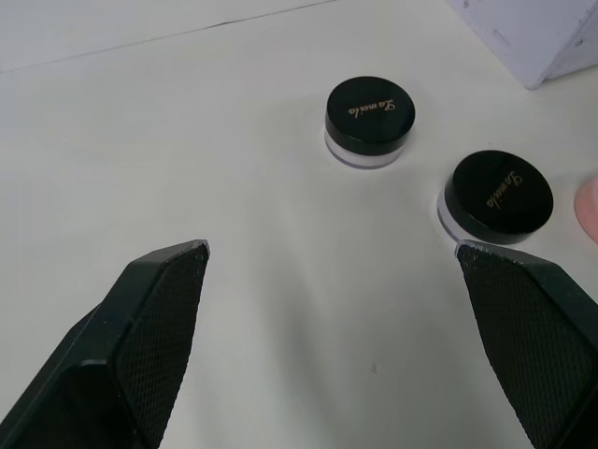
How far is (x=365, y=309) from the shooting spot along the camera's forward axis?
186 mm

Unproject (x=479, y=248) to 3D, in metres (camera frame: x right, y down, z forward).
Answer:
(0.047, 0.007, 0.092)

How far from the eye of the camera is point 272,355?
6.95 inches

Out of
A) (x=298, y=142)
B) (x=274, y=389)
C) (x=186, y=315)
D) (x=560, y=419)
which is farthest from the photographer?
(x=298, y=142)

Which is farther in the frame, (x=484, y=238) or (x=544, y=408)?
(x=484, y=238)

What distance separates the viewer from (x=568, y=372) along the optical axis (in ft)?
0.199

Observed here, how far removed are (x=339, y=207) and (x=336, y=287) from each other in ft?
0.161

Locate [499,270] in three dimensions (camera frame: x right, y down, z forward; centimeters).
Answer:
(4.6, 1.1, 8.2)

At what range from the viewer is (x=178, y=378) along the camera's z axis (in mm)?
77

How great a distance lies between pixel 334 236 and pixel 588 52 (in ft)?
0.712

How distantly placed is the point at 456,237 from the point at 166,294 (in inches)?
6.65

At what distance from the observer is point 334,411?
16.4cm

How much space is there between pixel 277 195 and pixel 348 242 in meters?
0.052

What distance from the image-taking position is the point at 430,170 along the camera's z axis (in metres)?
0.227

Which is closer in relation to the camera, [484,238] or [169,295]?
[169,295]

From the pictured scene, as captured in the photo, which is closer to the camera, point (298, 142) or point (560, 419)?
point (560, 419)

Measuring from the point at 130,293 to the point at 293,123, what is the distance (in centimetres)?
19.9

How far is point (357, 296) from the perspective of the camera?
189mm

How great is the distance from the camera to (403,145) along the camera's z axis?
0.220m

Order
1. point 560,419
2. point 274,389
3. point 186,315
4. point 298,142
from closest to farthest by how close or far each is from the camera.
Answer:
1. point 560,419
2. point 186,315
3. point 274,389
4. point 298,142

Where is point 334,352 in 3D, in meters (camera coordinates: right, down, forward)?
(0.018, 0.064, 0.177)

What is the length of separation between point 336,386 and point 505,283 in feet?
0.371

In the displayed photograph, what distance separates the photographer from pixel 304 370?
173 mm
